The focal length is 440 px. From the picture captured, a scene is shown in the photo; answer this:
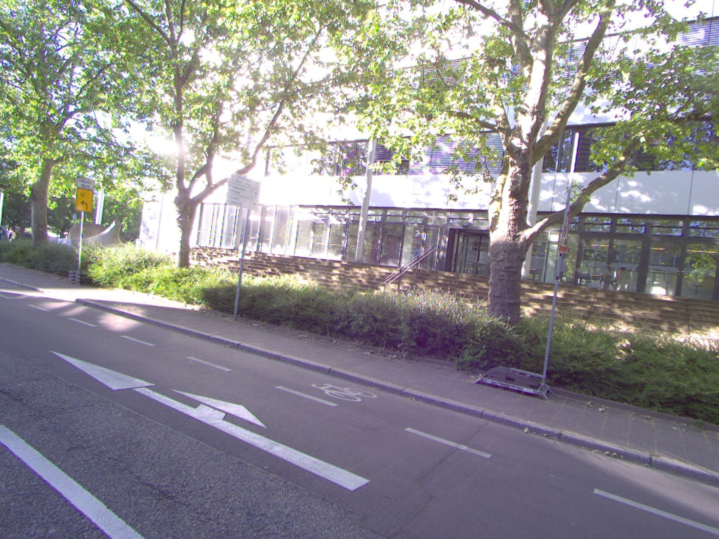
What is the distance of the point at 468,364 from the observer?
8.11 metres

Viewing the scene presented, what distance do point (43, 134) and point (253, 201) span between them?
45.3ft

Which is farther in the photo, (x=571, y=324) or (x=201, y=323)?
(x=201, y=323)

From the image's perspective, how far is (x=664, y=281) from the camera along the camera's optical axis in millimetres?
19539

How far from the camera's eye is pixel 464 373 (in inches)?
314

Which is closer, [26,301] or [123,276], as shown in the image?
[26,301]

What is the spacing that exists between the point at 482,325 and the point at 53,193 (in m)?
21.3

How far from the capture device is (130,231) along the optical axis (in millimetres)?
56951

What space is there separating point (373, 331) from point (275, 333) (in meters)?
2.43

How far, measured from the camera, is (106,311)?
11.3 metres

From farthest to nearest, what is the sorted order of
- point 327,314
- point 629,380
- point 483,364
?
point 327,314, point 483,364, point 629,380

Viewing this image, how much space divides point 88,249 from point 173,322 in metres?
8.08

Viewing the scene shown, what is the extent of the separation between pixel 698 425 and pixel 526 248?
150 inches

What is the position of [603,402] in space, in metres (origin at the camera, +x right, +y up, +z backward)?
(3.88, -2.04, -6.92)

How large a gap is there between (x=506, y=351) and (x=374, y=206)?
58.1 feet

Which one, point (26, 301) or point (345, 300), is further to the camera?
point (26, 301)

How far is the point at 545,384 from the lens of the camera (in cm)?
706

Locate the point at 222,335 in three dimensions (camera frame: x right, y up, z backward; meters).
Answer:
(-2.88, -1.34, -9.33)

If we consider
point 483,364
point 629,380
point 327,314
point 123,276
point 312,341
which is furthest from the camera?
point 123,276

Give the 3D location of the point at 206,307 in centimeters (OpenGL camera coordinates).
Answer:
(-429, -104, -1246)

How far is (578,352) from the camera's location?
25.0 ft

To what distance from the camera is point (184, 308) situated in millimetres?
12511

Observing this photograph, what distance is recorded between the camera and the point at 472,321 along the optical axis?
856 cm
